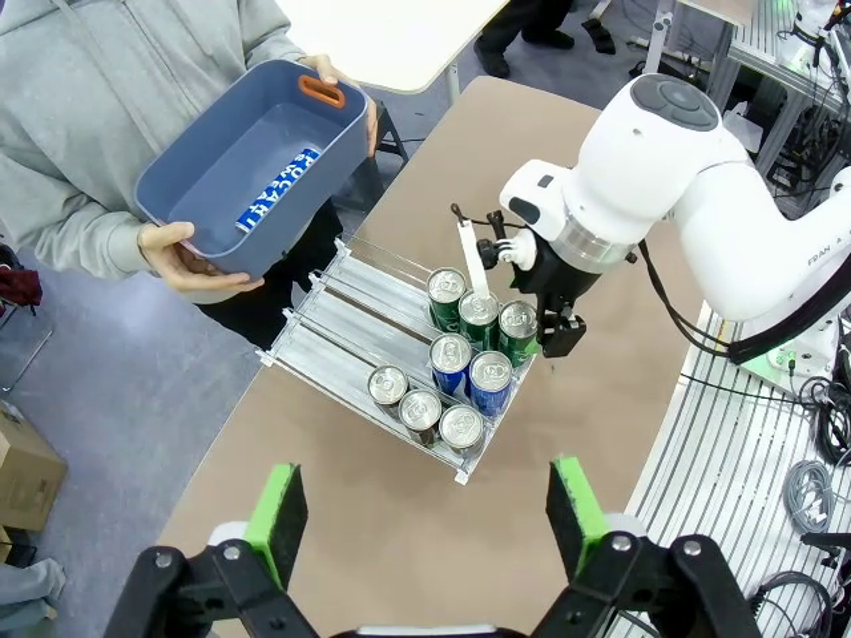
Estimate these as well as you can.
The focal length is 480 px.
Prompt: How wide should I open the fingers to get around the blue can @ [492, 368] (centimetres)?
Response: About 4.5 centimetres across.

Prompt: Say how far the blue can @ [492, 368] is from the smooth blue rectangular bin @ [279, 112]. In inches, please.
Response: The distance is about 19.1 inches.

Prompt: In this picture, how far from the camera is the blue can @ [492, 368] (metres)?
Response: 0.560 metres.

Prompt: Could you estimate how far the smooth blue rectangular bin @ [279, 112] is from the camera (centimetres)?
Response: Close to 65.2 centimetres.

